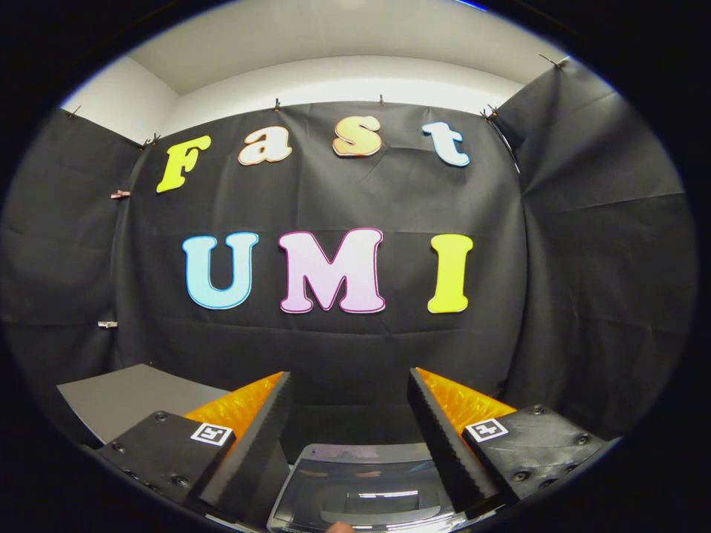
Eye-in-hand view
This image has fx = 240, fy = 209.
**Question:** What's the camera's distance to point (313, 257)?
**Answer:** 813mm

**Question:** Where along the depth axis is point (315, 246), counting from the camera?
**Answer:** 817mm

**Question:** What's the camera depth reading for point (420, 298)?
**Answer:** 792mm

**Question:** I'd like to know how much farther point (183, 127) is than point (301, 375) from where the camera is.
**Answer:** 162mm

